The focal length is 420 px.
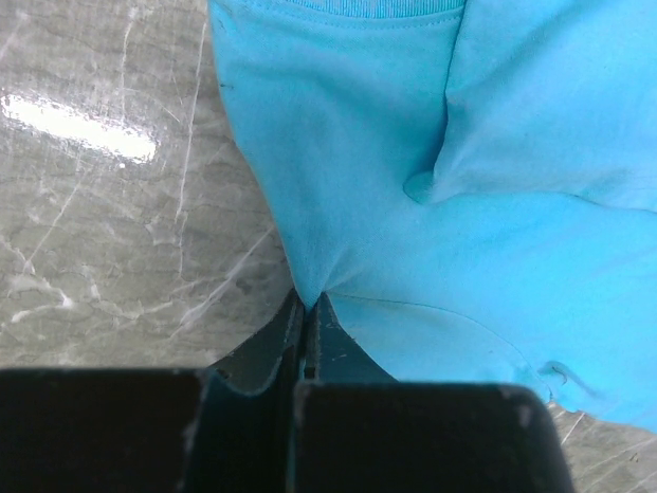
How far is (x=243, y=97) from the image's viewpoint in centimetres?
14.4

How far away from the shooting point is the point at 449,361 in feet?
0.726

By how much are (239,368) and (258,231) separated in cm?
9.7

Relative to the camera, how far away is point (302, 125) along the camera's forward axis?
153mm

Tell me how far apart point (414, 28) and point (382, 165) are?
1.97 inches

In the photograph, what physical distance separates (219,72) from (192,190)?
0.044 metres

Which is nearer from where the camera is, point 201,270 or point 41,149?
point 41,149

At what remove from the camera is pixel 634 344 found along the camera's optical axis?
0.255 m

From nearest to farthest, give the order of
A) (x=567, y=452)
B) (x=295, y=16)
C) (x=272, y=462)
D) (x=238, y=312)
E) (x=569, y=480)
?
(x=569, y=480)
(x=272, y=462)
(x=295, y=16)
(x=238, y=312)
(x=567, y=452)

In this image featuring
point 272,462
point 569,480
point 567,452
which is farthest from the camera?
point 567,452

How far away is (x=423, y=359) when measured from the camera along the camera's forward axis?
8.52 inches

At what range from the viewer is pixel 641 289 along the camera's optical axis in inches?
9.32

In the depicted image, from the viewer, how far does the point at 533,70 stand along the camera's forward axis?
0.149 metres

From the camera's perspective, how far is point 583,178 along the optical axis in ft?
0.563

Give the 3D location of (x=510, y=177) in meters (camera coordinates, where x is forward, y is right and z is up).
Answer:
(0.160, 0.070, 0.027)

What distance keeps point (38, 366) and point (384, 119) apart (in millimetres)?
177

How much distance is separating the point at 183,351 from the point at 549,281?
188 millimetres

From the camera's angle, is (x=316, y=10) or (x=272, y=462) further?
(x=316, y=10)

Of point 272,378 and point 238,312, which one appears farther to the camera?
point 238,312

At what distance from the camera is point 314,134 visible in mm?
155

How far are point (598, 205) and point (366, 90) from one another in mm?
134

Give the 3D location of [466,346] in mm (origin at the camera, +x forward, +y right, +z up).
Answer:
(222, 74, -54)

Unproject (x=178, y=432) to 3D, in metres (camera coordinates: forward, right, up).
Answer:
(0.032, -0.012, -0.014)
